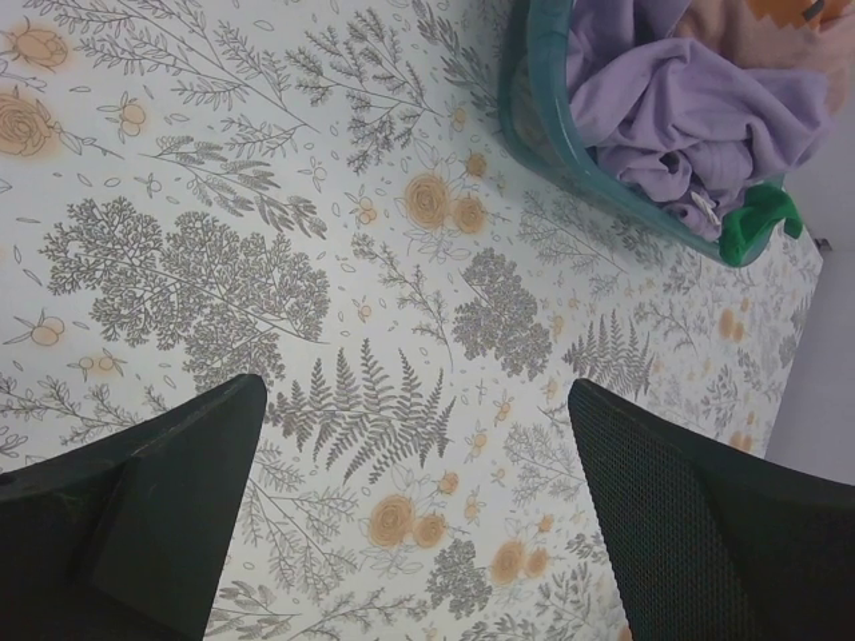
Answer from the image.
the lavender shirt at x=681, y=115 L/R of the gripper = right
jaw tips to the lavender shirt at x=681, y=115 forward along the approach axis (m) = 0.256
